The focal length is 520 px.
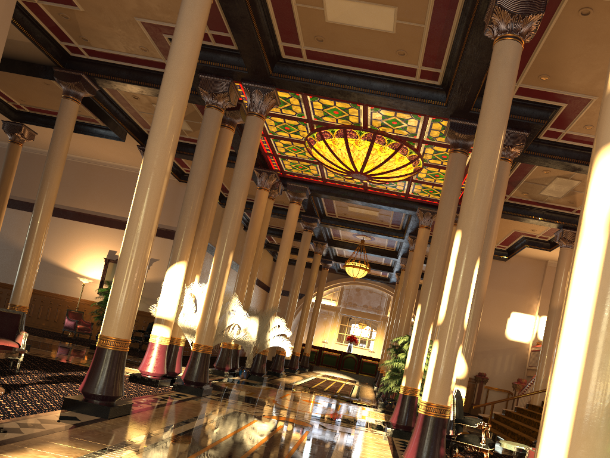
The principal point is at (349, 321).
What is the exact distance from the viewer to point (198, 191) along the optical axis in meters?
9.79

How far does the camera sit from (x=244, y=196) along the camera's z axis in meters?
9.81

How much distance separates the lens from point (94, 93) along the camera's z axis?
444 inches

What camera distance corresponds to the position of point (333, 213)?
1901cm

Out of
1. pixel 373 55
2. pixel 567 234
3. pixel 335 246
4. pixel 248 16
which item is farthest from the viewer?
pixel 335 246

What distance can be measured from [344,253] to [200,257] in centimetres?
1574

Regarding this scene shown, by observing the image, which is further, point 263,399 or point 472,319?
point 263,399

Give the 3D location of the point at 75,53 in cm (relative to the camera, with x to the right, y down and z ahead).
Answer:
(-565, -551, 1067)

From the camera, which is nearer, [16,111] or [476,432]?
[476,432]

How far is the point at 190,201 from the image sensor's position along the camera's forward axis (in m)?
9.74

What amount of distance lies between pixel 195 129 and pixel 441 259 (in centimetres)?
796

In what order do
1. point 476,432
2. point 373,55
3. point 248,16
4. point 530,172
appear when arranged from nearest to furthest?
point 248,16 < point 373,55 < point 530,172 < point 476,432

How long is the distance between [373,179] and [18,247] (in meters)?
13.7

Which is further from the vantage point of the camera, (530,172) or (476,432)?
(476,432)

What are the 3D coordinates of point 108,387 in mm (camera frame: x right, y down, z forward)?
(-2775, 781, 6086)

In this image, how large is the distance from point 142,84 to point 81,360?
597 cm

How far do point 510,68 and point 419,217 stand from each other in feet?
30.0

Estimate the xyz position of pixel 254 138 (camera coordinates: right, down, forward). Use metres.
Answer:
(-1.78, -3.46, 9.82)

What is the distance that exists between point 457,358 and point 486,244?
4.10 m

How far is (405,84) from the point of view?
9.19 metres

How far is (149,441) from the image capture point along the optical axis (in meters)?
5.31

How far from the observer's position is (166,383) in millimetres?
9777

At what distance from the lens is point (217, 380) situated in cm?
1283
